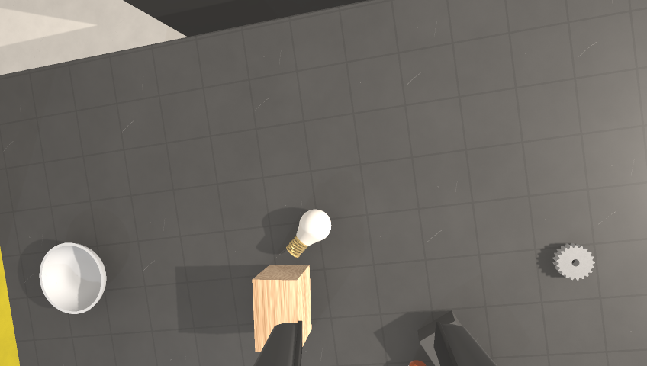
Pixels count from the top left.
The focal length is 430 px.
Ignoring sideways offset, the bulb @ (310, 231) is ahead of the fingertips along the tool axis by 29.9 centimeters.
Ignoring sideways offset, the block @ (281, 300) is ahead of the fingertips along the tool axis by 26.3 centimeters.
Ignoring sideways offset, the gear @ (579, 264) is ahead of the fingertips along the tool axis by 27.3 centimeters.
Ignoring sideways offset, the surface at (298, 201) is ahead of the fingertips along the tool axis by 33.8 centimeters.
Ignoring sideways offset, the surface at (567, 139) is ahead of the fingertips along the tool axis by 31.3 centimeters.
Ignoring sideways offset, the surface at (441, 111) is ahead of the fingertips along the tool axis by 33.8 centimeters.
